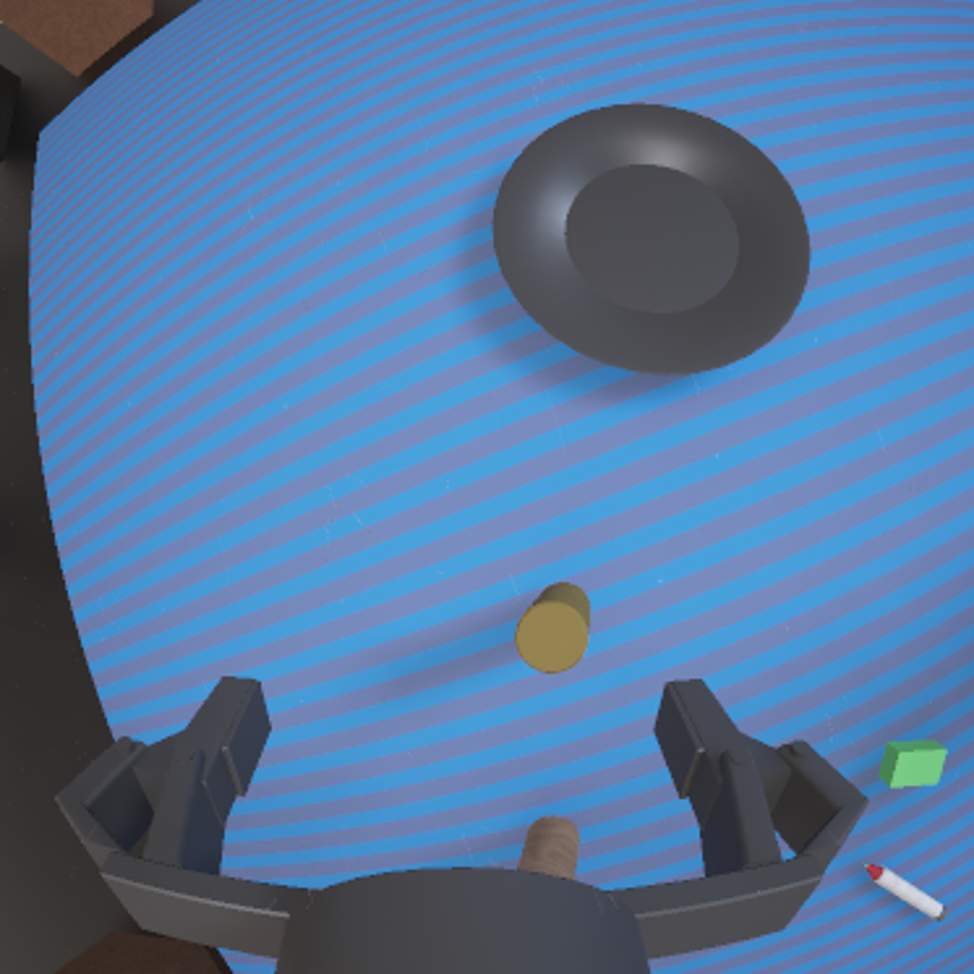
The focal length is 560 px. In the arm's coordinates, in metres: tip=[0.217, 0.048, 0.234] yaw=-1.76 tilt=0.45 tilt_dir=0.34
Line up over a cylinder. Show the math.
Cylinder: at (554, 630)
Spot straight below the gripper: (531, 620)
Offset right in the image: about 0.017 m
Offset up in the image: about 0.009 m
Image right, in the arm's axes = (cos(yaw), sin(yaw)) = (cos(-1.76), sin(-1.76)) = (-0.188, -0.982)
Image up, in the arm's axes = (-sin(yaw), cos(yaw)) = (0.982, -0.188)
Move = offset right * image right + offset up * image up = 0.017 * (-0.188, -0.982) + 0.009 * (0.982, -0.188) = (0.006, -0.018) m
New position = tip + move = (0.217, 0.048) + (0.006, -0.018) = (0.223, 0.030) m
Length of the move = sqrt(0.006^2 + (-0.018)^2) = 0.019 m
Lined up before the move (within 0.02 m)? 0.019 < 0.02, so yes
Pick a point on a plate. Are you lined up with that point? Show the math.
Plate: at (651, 238)
Spot straight below the gripper: (531, 620)
Offset right in the image: about 0.062 m
Offset up in the image: about 0.190 m
Image right, in the arm's axes = (cos(yaw), sin(yaw)) = (cos(-1.76), sin(-1.76)) = (-0.188, -0.982)
Image up, in the arm's axes = (-sin(yaw), cos(yaw)) = (0.982, -0.188)
Move = offset right * image right + offset up * image up = 0.062 * (-0.188, -0.982) + 0.190 * (0.982, -0.188) = (0.175, -0.097) m
New position = tip + move = (0.217, 0.048) + (0.175, -0.097) = (0.392, -0.049) m
Length of the move = sqrt(0.175^2 + (-0.097)^2) = 0.200 m
Lined up (within 0.02 m)? 0.200 >= 0.02, so no
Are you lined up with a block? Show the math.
Block: at (912, 763)
Spot straight below the gripper: (531, 620)
Offset right in the image: about 0.203 m
Offset up in the image: about -0.073 m
Image right, in the arm's axes = (cos(yaw), sin(yaw)) = (cos(-1.76), sin(-1.76)) = (-0.188, -0.982)
Image up, in the arm's axes = (-sin(yaw), cos(yaw)) = (0.982, -0.188)
Move = offset right * image right + offset up * image up = 0.203 * (-0.188, -0.982) + (-0.073) * (0.982, -0.188) = (-0.110, -0.186) m
New position = tip + move = (0.217, 0.048) + (-0.110, -0.186) = (0.107, -0.138) m
Length of the move = sqrt((-0.110)^2 + (-0.186)^2) = 0.216 m
Lined up (within 0.02 m)? 0.216 >= 0.02, so no
